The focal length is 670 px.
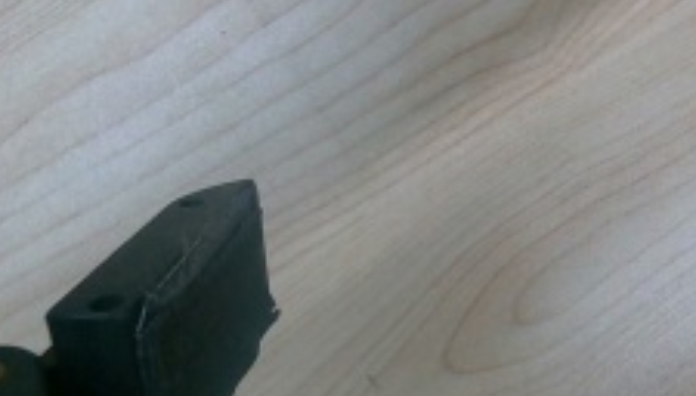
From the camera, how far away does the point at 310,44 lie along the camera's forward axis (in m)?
0.182

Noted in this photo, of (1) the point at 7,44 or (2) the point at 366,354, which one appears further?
(1) the point at 7,44

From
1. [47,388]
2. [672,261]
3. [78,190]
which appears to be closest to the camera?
[47,388]

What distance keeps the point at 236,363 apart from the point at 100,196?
103 mm

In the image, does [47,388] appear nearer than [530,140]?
Yes

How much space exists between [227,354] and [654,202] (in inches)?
4.79

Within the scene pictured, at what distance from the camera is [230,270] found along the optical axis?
0.094 metres

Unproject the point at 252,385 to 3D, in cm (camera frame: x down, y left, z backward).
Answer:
(4.8, 2.4, -17.4)

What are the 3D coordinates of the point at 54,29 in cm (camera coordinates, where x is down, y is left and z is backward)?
(-4.3, 7.4, -19.2)

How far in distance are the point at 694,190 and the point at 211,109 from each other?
0.419 ft

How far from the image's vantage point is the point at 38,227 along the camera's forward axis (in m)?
0.186

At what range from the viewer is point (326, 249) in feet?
0.576

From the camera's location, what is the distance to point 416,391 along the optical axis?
0.168 m

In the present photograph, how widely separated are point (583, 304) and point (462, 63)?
0.231ft

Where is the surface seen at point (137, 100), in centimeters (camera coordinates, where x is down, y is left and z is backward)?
(-2.5, 5.3, -18.6)

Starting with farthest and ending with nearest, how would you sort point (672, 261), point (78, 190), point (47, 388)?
point (78, 190), point (672, 261), point (47, 388)

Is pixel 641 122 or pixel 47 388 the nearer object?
pixel 47 388

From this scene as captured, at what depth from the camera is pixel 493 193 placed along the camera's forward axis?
17.1 cm

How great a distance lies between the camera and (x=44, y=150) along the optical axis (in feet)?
0.617

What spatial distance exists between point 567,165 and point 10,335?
0.148m

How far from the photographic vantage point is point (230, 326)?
0.094 m

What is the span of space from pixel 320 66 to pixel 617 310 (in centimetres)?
10.0

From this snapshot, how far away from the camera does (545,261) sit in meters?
0.168
